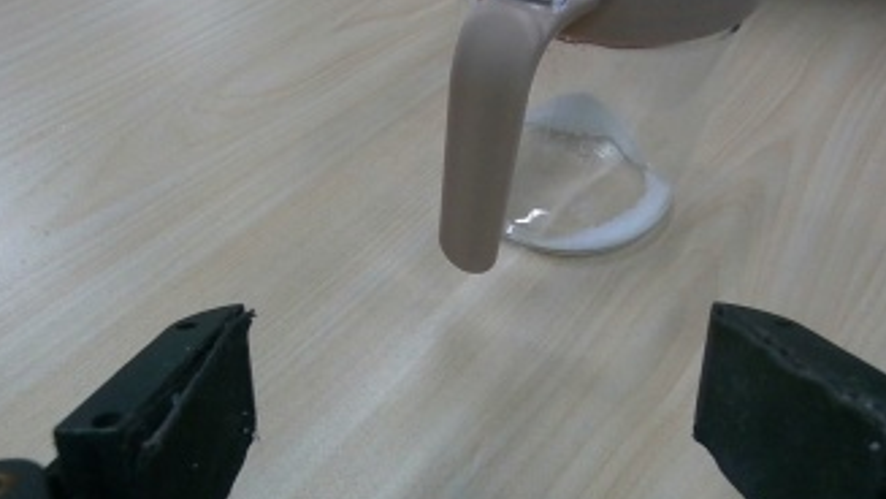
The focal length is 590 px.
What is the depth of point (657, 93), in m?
0.15
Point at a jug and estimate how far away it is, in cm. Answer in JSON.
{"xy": [559, 166], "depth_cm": 17.2}
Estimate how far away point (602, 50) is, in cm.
14.3
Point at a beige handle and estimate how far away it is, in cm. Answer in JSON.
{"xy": [508, 31], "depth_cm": 11.8}
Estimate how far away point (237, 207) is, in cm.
21.2
